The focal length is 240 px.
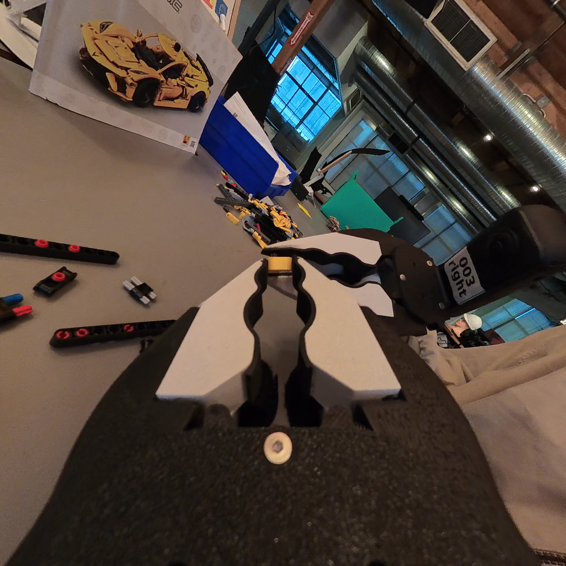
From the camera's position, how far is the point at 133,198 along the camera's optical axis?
0.849 ft

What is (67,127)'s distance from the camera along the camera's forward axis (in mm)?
258

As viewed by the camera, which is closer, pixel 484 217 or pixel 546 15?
pixel 546 15

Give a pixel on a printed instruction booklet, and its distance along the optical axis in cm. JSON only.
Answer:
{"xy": [128, 70], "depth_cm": 29.9}

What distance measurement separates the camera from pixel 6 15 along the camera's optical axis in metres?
0.314

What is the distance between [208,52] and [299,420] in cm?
52.6

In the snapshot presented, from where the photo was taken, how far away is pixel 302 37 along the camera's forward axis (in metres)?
3.482

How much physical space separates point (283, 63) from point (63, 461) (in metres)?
4.897

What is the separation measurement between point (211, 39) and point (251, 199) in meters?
0.246

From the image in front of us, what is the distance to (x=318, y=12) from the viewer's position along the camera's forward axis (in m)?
3.344

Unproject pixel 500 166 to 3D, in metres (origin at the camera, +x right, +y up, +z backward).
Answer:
(3.666, 1.974, -4.010)

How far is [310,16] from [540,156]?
138.99 inches

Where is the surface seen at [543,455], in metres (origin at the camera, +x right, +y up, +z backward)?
(0.222, -0.148, -0.203)

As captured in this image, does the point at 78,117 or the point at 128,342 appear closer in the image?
the point at 128,342

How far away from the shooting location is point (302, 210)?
1013 mm

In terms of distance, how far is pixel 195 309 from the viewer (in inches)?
3.68

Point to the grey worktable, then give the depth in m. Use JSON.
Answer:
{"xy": [92, 183], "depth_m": 0.230}

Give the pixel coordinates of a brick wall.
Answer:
[539, 52]

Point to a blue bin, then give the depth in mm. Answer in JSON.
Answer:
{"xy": [242, 153], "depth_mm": 554}

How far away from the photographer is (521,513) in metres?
0.187

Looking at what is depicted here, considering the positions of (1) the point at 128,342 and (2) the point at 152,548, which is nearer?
(2) the point at 152,548
